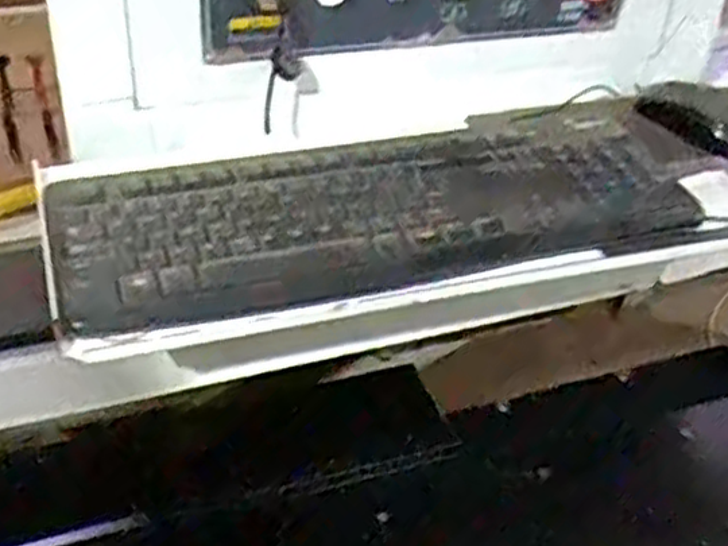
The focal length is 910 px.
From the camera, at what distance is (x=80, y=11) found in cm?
66.0

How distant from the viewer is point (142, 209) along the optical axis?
60.7 cm

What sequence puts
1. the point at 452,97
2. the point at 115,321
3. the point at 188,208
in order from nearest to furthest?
the point at 115,321
the point at 188,208
the point at 452,97

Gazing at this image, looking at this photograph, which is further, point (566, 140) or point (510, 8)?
point (510, 8)

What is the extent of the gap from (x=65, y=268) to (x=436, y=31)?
36.6 centimetres

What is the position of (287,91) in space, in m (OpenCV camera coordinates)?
(-0.061, -0.145, 0.731)

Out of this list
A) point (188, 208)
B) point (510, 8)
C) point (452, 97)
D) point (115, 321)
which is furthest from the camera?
point (452, 97)

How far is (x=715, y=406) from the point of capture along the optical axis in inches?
31.96

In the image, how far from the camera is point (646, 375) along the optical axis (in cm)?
84.5

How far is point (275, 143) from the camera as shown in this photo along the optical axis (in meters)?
0.734

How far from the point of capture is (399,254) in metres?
0.589

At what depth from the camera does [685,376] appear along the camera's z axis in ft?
2.819

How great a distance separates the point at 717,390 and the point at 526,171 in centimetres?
34.7

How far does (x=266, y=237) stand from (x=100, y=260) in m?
0.103

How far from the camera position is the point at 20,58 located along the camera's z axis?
894 millimetres

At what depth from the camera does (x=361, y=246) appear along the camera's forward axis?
59.0cm

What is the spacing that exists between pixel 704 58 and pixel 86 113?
56.1 centimetres

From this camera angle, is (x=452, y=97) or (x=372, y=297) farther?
(x=452, y=97)

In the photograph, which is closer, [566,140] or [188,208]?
[188,208]

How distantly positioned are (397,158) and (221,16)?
6.88 inches

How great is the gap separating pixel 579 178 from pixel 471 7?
0.207 m

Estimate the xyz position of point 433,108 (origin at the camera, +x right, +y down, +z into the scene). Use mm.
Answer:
(72, -171, 952)

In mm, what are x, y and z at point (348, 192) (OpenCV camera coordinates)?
(-11, -55, 627)
